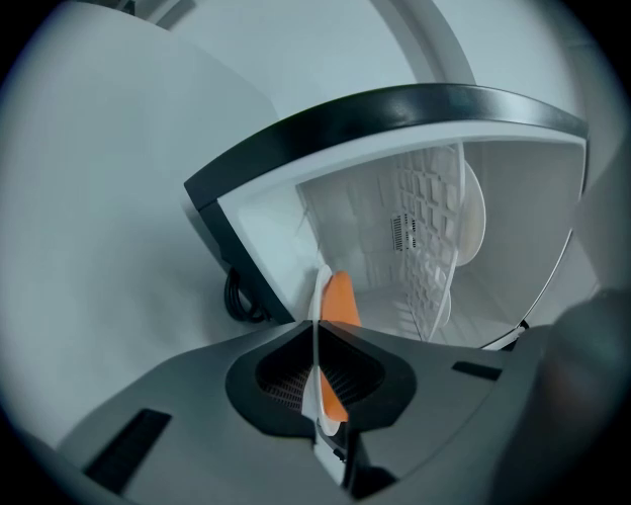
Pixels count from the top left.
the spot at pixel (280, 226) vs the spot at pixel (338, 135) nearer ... spot at pixel (338, 135)
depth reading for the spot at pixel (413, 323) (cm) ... 30.0
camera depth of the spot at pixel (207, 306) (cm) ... 11.4
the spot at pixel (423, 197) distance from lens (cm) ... 16.5
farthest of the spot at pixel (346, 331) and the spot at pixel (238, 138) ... spot at pixel (238, 138)
